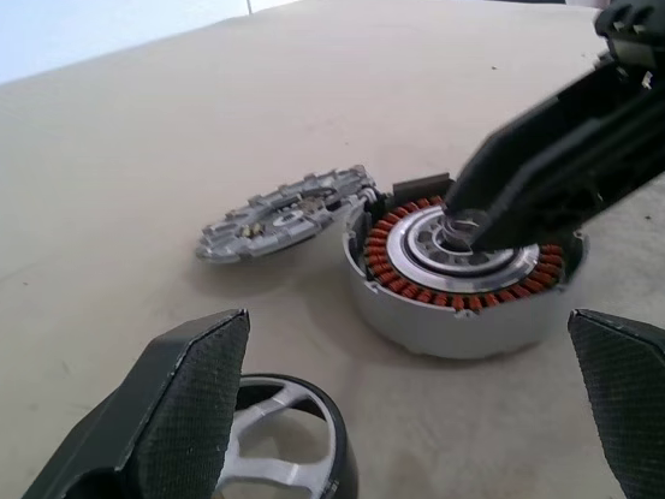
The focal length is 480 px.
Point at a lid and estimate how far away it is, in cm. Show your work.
Pixel: (279, 219)
Opposite edges: (196, 253), (373, 180)
Apparent size = sqrt((373 - 196)^2 + (253 - 180)^2) = 191 px
Real size: about 8.6 cm
Distance = focal length * real size / apparent size = 480 * 8.6 / 191 = 21.6 cm
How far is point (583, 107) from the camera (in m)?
0.167
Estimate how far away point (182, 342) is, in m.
0.076
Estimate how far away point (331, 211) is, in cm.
20.6
